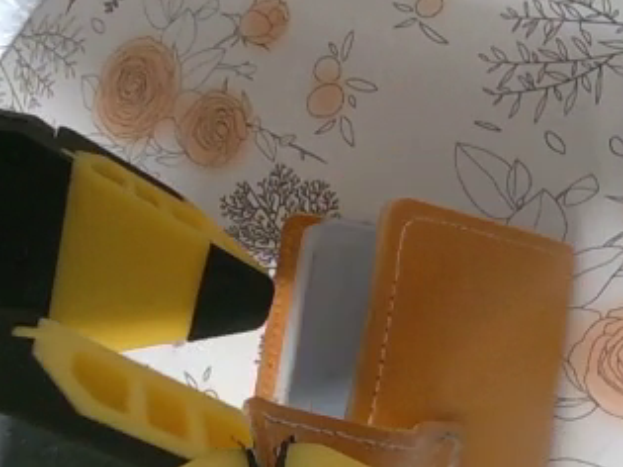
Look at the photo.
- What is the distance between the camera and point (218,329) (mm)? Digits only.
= 205
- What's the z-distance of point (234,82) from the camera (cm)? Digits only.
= 26.0
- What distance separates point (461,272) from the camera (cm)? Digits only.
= 15.5
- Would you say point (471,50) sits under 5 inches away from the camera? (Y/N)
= N
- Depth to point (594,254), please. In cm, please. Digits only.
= 20.1
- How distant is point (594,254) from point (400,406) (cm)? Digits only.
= 8.2
